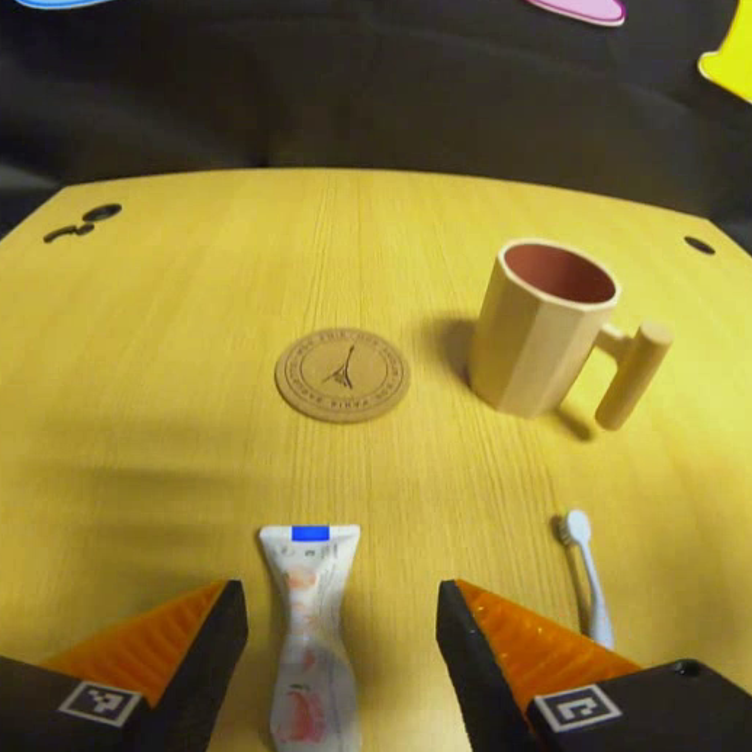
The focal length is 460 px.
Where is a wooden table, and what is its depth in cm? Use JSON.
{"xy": [118, 404], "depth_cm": 28.5}
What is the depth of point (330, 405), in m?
0.290
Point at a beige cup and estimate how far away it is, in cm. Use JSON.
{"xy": [540, 327], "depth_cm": 23.5}
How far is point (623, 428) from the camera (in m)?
0.283
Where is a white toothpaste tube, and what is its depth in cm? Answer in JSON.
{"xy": [312, 662], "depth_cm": 17.1}
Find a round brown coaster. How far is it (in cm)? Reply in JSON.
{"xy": [340, 375], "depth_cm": 30.9}
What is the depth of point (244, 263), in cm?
40.5
